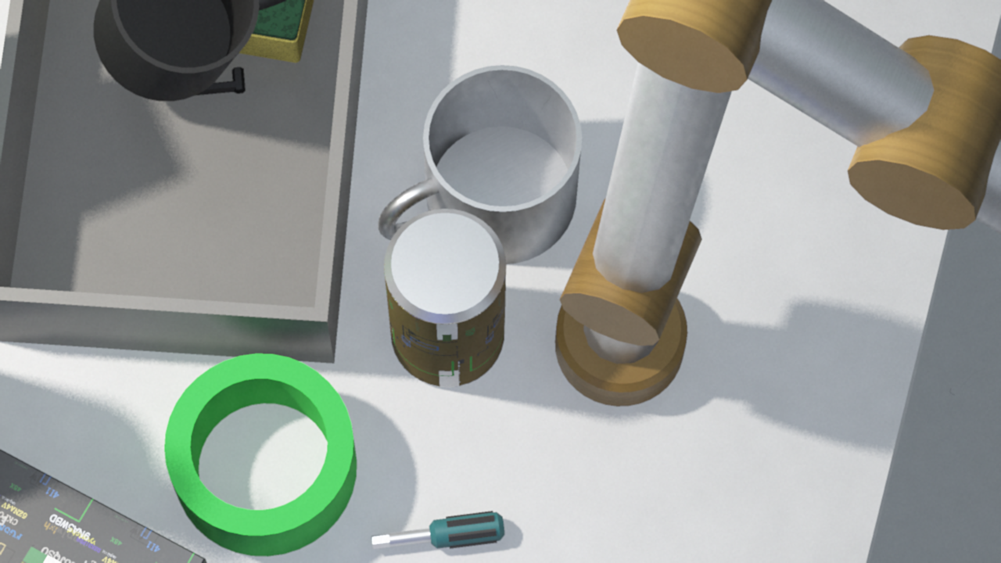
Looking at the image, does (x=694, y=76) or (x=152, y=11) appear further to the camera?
(x=152, y=11)

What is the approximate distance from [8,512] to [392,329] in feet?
0.769

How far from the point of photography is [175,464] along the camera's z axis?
147.6 centimetres

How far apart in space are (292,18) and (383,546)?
319 millimetres

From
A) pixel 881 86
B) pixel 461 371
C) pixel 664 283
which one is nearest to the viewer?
pixel 881 86

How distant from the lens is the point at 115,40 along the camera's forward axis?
1.491m

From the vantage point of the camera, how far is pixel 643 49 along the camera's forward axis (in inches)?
43.23

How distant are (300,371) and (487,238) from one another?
0.452ft

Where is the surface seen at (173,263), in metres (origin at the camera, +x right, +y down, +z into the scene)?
(-0.192, -0.011, 1.564)

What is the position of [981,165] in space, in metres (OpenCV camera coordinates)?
(0.200, -0.048, 1.111)

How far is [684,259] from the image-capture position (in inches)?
55.74

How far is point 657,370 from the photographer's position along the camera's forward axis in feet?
4.955

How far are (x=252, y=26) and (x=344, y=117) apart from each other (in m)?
0.075

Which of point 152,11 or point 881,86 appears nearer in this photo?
point 881,86

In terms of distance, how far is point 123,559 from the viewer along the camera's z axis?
4.739 feet

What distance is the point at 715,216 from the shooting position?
5.182ft

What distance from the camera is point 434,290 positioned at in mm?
1433
